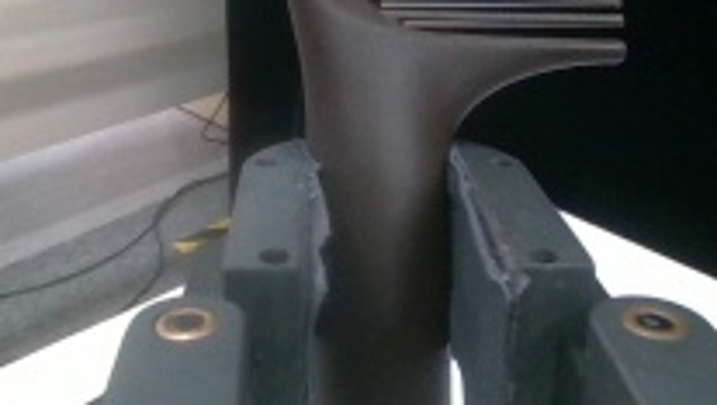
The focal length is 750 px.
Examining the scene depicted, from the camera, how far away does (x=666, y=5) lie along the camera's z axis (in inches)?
28.92

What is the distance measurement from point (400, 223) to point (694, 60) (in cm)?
73.0

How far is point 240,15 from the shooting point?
1238 millimetres

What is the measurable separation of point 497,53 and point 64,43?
4.796 ft

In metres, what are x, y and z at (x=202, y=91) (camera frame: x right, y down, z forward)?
(-0.363, -0.258, 1.713)

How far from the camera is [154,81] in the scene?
5.228 ft

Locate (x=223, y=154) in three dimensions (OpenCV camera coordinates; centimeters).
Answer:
(-37.0, -13.3, 202.8)

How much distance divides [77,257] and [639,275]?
1327 millimetres

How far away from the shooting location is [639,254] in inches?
19.74

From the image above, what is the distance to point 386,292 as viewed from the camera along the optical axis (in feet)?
0.28

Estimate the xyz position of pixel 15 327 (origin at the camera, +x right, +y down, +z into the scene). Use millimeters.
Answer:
(-637, 231, 1366)

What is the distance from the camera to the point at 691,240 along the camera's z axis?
78.1 cm

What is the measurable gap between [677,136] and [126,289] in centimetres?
109.7

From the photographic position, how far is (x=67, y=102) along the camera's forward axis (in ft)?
4.77

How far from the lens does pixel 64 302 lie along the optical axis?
1.44m

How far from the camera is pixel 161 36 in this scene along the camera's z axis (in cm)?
156.0
